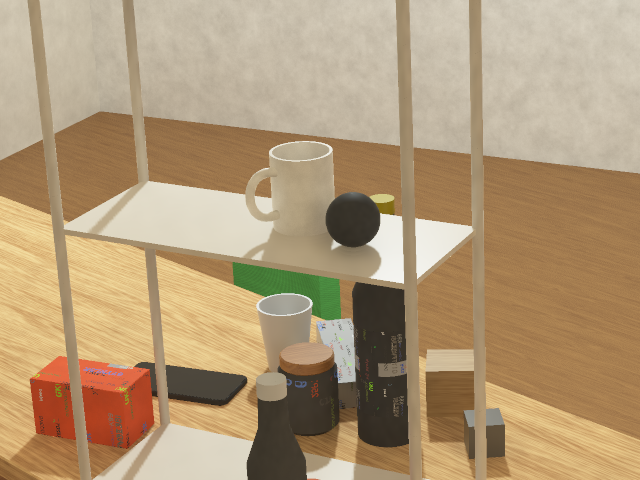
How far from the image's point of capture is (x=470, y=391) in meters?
2.046

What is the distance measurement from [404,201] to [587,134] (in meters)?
3.880

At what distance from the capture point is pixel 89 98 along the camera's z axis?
619.3 centimetres

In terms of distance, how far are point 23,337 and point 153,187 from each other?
508mm

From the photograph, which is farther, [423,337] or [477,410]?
[423,337]

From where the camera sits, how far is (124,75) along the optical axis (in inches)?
242.33

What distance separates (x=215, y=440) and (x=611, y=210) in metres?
3.206

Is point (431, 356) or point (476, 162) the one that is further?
point (431, 356)

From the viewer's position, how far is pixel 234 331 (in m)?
2.328

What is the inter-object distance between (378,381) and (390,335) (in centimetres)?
6.1

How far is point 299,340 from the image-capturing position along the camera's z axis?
2174mm

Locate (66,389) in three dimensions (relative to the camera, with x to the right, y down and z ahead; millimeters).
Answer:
(-306, 180, 2025)

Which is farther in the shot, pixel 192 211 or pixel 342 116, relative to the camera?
pixel 342 116

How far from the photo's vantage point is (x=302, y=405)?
201.0 cm

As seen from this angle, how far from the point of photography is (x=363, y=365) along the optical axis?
1.970 metres

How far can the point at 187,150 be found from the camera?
577.6 centimetres

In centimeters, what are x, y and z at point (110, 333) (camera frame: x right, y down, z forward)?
(-29.2, 13.0, 234.1)
